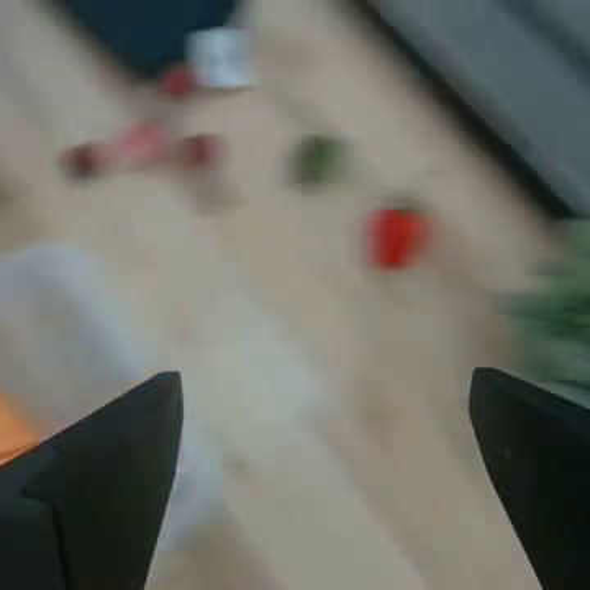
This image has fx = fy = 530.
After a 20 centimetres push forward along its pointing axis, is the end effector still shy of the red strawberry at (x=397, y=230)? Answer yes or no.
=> yes
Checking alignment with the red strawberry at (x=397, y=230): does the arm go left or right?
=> right
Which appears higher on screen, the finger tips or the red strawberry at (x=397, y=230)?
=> the red strawberry at (x=397, y=230)
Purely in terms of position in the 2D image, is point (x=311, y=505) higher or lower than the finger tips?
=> lower
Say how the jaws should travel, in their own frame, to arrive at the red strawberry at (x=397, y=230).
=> 7.0 centimetres right / 2.8 centimetres down / 25.8 centimetres forward
